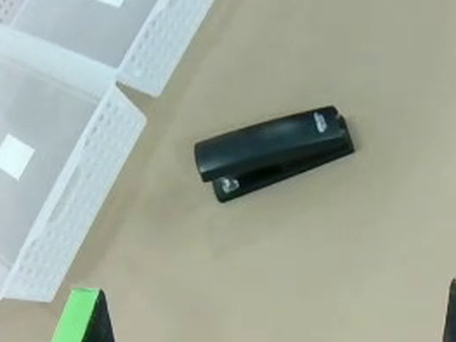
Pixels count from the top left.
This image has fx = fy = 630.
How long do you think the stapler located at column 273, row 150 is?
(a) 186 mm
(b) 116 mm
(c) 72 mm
b
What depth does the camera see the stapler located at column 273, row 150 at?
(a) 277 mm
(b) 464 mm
b
